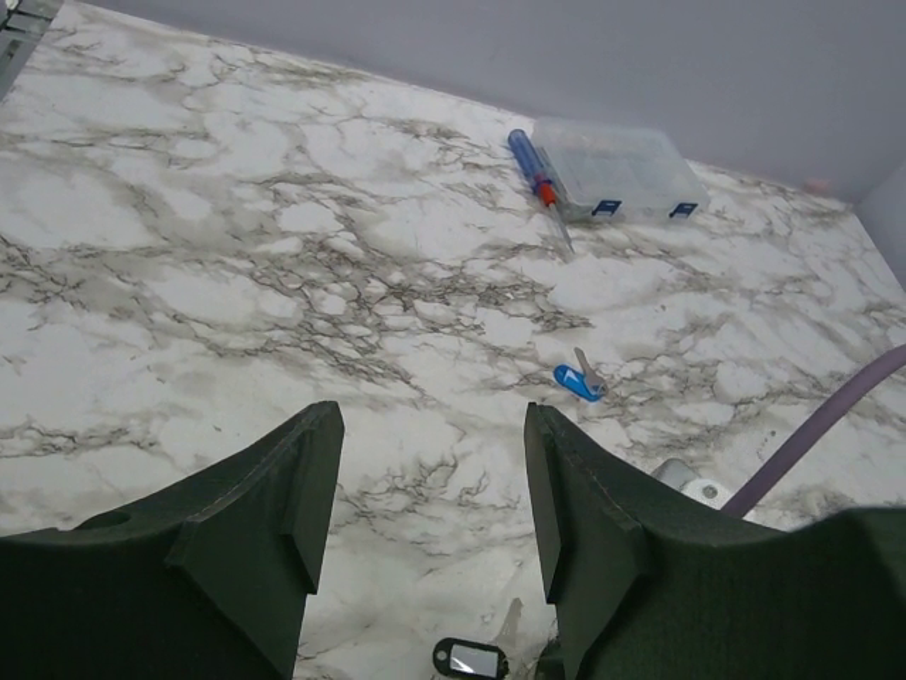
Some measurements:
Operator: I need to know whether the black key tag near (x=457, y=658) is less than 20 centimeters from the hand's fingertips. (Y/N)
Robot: N
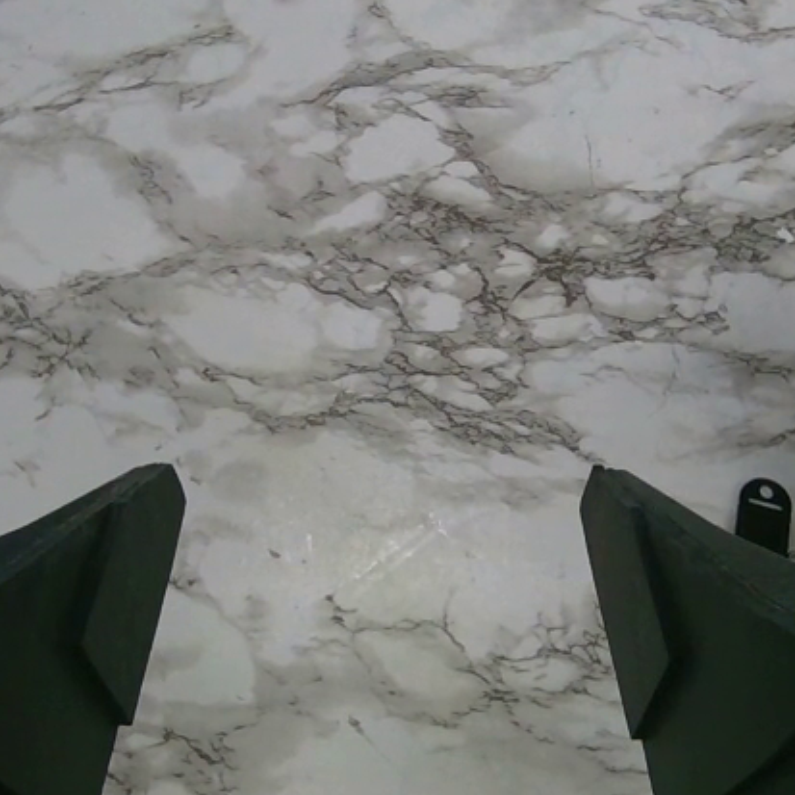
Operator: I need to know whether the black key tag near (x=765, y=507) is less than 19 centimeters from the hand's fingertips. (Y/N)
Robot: N
